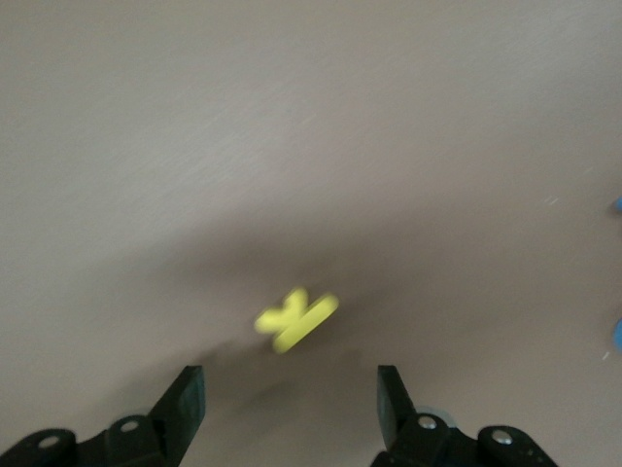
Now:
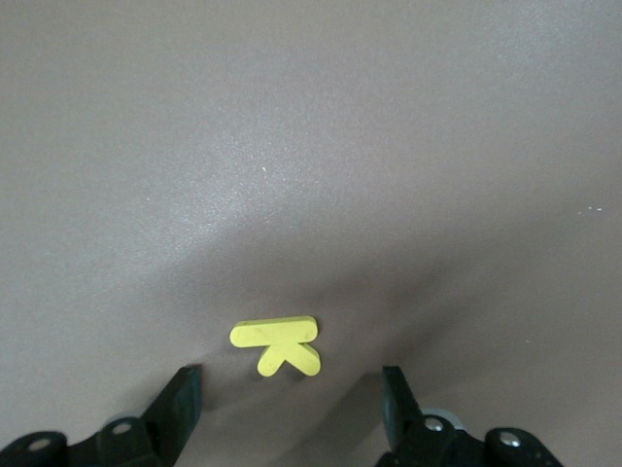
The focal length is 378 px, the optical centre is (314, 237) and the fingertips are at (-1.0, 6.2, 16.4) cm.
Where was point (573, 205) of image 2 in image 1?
[538, 193]
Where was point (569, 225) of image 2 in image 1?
[532, 208]
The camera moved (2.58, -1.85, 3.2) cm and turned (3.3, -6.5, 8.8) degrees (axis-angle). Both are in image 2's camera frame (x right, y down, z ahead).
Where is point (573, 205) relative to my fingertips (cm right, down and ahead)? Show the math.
Same point in image 1: (538, 193)
Lens distortion: small
Corrected for the turn = (538, 193) rotated by (-3.3, 6.5, -8.8) degrees = (589, 173)
Shift in y = 173 - 205 = -32 px
Pixels from centre = 173 - 237 = -64 px
Depth = (focal length * move down - pixels from centre * move ahead) / shift = (378 * (-1.85) - (-64) * 3.2) / (-32) = (-699.3 - (-204.8)) / (-32) = -494.5 / (-32) = 15.5 cm
Right of the camera = (x - centre x) * depth / focal length = (573 - 314) * 15.5 / 378 = 10.6 cm
Down from the camera = (y - centre y) * depth / focal length = (205 - 237) * 15.5 / 378 = -1.3 cm
From the fingertips = (right, down, depth) - fingertips = (10.6, -1.3, 15.5) - (-1.0, 6.2, 16.4) = (11.6, -7.5, -0.9) cm
Between the fingers? no
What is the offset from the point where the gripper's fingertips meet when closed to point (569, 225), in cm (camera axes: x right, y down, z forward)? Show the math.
Same point in image 1: (532, 208)
Lens distortion: small
Corrected for the turn = (532, 208) rotated by (-3.3, 6.5, -8.8) degrees = (586, 190)
Shift in y = 190 - 225 = -35 px
Pixels from centre = 190 - 237 = -47 px
Depth = (focal length * move down - pixels from centre * move ahead) / shift = (378 * (-1.85) - (-47) * 3.2) / (-35) = (-699.3 - (-150.4)) / (-35) = -548.9 / (-35) = 15.7 cm
Right of the camera = (x - centre x) * depth / focal length = (569 - 314) * 15.7 / 378 = 10.6 cm
Down from the camera = (y - centre y) * depth / focal length = (225 - 237) * 15.7 / 378 = -0.5 cm
From the fingertips = (right, down, depth) - fingertips = (10.6, -0.5, 15.7) - (-1.0, 6.2, 16.4) = (11.6, -6.7, -0.7) cm
Between the fingers? no
